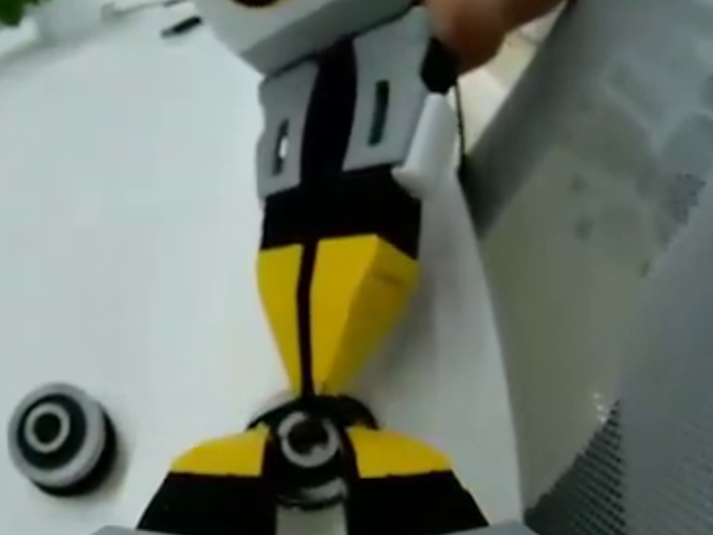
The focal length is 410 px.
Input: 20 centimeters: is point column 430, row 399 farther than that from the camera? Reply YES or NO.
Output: NO.
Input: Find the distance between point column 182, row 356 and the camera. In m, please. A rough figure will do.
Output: 0.16 meters.
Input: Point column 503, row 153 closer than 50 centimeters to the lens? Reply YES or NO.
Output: YES.
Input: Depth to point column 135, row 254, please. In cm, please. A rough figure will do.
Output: 20 centimeters.
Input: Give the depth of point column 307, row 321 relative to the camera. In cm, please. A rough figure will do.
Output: 13 centimeters.
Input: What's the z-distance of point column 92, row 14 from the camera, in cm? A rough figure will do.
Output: 55 centimeters.
